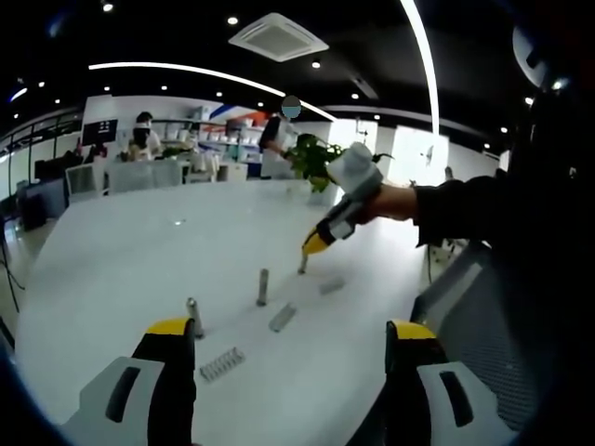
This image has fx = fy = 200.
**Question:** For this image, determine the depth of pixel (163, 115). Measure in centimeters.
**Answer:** Roughly 314.6 cm.

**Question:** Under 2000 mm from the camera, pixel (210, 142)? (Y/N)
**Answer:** N

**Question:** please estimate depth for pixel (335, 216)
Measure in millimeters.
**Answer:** Depth: 339 mm.

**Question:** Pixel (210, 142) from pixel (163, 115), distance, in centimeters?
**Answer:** Roughly 142.3 cm.

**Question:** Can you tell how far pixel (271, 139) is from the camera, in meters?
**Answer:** 1.581 m.

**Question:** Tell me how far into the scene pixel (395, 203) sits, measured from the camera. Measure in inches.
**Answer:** Depth: 10.9 in.

